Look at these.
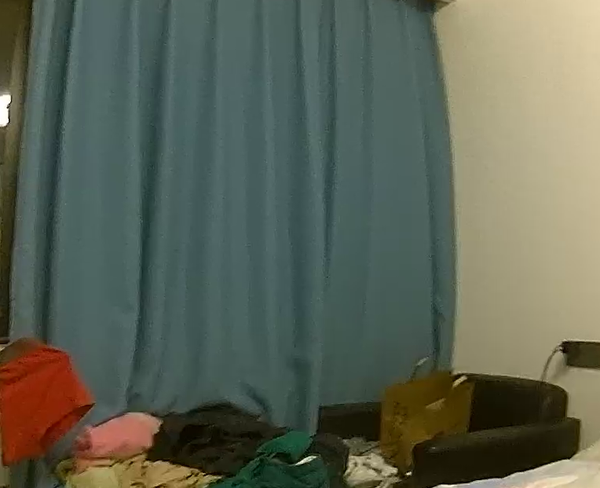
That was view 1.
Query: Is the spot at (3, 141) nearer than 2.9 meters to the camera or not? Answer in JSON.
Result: {"value": true}
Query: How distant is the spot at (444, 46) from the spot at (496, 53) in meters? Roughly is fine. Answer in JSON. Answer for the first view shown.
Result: {"value_m": 0.3}
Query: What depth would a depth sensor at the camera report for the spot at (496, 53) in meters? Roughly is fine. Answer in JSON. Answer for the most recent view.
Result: {"value_m": 2.2}
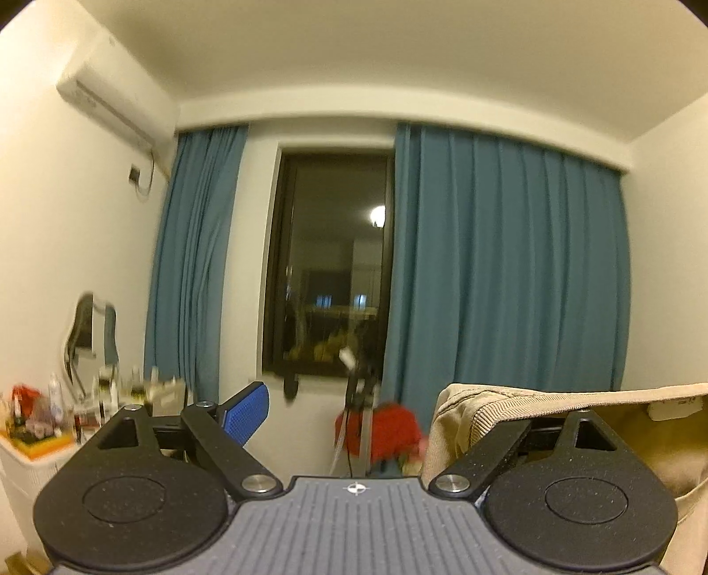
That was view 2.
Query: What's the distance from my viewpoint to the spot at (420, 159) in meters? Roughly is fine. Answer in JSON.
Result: {"value_m": 1.8}
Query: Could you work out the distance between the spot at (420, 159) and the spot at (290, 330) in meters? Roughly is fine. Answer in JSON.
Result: {"value_m": 1.3}
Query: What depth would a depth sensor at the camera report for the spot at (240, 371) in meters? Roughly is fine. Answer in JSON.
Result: {"value_m": 1.9}
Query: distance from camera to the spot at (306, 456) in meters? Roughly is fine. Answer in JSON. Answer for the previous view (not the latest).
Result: {"value_m": 1.4}
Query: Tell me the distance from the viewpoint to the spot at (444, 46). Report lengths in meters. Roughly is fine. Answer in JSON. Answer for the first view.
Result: {"value_m": 2.5}
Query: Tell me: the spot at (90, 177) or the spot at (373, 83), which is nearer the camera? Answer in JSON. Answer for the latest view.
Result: {"value": "spot at (90, 177)"}
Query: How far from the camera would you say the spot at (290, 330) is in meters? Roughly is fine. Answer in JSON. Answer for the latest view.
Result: {"value_m": 2.0}
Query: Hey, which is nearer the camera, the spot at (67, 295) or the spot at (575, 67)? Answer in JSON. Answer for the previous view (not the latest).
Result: {"value": "spot at (67, 295)"}
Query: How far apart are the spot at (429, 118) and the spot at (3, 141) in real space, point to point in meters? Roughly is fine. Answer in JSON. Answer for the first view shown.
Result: {"value_m": 1.7}
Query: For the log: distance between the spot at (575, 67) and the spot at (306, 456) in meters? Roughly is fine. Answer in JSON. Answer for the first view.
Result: {"value_m": 1.6}
